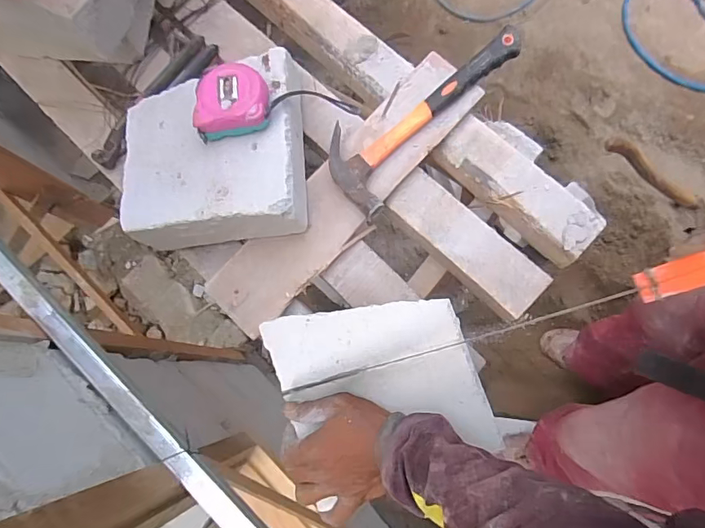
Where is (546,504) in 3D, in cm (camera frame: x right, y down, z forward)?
(12.7, 15.7, 29.8)

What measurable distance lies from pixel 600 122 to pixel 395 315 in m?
1.962

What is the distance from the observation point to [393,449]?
0.395 meters

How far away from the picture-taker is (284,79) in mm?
546

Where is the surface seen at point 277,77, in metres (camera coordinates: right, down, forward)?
(-0.088, -0.221, 0.552)

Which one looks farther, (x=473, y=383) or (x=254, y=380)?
(x=254, y=380)

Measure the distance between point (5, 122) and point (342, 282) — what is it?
209.3 cm

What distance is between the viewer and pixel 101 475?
0.563m

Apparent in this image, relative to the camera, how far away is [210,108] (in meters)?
0.504

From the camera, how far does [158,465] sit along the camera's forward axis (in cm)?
63.6

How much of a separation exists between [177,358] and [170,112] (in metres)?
0.732

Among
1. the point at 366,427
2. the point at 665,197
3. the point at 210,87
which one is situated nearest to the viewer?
the point at 366,427

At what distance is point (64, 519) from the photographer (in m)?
0.436

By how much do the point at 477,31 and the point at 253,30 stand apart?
1906 mm

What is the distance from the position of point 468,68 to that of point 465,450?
44.6 cm

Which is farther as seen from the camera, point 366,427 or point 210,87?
point 210,87

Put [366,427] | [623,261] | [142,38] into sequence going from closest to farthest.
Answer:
1. [366,427]
2. [142,38]
3. [623,261]

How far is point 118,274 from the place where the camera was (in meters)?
1.960

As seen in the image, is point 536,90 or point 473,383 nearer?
point 473,383

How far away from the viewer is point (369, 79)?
0.633m

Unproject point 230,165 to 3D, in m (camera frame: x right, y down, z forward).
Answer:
(-0.137, -0.111, 0.527)

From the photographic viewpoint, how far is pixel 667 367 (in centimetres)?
51.2

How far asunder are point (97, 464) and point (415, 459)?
0.416 metres
